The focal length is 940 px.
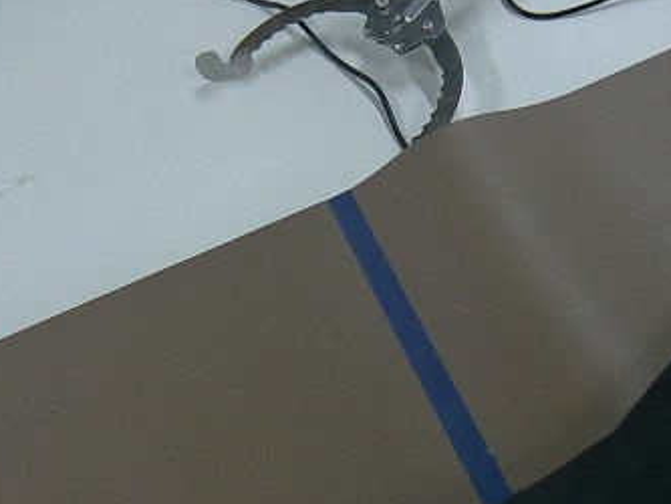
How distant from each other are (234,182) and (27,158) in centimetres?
13.4

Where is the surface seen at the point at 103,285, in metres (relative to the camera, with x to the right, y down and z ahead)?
(-0.122, 0.018, 0.508)

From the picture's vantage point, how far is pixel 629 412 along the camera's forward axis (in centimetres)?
29.6

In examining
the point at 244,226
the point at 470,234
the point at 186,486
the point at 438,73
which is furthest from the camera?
the point at 438,73

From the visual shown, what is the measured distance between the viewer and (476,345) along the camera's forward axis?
1.056 ft

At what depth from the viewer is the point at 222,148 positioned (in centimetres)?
55.2

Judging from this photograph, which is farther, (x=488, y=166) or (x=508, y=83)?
(x=508, y=83)

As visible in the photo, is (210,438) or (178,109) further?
(178,109)

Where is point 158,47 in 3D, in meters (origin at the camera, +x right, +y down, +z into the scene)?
(-0.111, -0.128, 0.615)

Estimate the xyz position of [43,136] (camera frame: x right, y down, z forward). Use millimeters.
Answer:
(-174, -69, 587)

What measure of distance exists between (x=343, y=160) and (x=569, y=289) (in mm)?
224

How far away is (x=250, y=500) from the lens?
0.308 m

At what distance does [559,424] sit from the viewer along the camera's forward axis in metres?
0.298

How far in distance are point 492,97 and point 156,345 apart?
0.266 m

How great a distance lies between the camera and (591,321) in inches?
12.51

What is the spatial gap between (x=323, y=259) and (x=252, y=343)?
0.043 m

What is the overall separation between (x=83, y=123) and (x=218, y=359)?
0.953 feet

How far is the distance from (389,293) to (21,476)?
14.4cm

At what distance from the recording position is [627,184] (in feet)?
1.144

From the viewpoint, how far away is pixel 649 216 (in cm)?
33.8

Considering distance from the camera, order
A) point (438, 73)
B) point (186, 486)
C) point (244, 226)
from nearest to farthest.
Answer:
point (186, 486) < point (244, 226) < point (438, 73)

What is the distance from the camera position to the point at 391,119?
0.536 m

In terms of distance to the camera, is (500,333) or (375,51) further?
(375,51)
